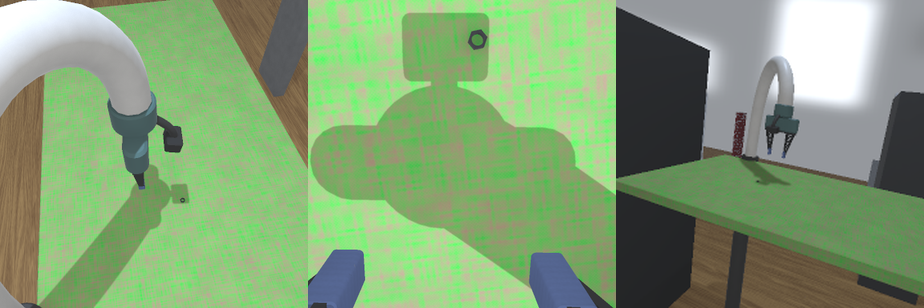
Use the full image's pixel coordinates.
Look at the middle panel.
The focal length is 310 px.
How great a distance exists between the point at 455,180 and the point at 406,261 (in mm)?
65

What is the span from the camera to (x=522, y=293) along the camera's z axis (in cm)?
21.0

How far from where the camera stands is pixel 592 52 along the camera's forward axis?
18.3cm

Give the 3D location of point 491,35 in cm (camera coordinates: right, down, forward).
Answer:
(1.7, -6.9, 17.8)

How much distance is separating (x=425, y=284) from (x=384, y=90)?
0.131 metres

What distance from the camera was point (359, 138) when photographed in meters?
0.185

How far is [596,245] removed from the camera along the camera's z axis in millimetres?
206

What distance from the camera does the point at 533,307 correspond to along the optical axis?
0.213m

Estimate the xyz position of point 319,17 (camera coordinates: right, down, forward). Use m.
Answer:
(-0.082, -0.079, 0.171)

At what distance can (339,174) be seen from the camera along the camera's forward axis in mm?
189

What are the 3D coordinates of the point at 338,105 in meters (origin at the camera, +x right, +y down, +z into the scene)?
(-0.075, -0.030, 0.181)

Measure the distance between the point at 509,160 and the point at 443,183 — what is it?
4.4 cm

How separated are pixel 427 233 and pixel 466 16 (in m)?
0.135

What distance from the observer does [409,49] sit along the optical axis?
177 mm

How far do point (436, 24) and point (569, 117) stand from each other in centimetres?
9.7

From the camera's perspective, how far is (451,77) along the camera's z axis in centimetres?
18.1

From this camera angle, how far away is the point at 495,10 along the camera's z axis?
17.6cm
